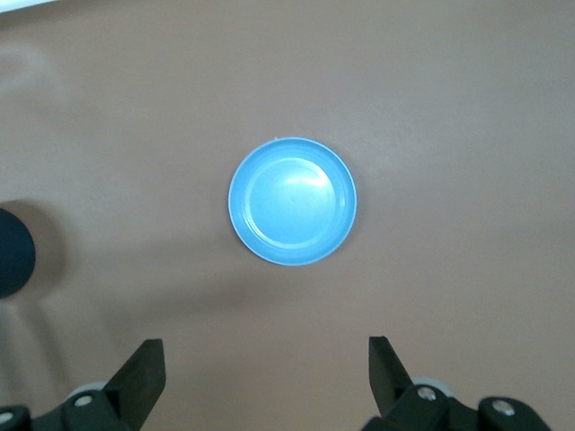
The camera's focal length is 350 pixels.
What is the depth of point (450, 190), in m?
0.55
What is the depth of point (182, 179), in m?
0.56
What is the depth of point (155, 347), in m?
0.14
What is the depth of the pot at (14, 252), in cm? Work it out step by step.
Real size ≈ 12.0 cm
Edge pixels: (17, 218), (17, 291)
Apparent size = 291 - 218 = 73 px
Distance = focal length · real size / apparent size = 350 · 12.0 / 73 = 57.5 cm
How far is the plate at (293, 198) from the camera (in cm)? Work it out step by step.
Real size ≈ 20.0 cm
Edge pixels: (292, 137), (292, 266)
Apparent size = 266 - 137 = 129 px
Distance = focal length · real size / apparent size = 350 · 20.0 / 129 = 54.3 cm
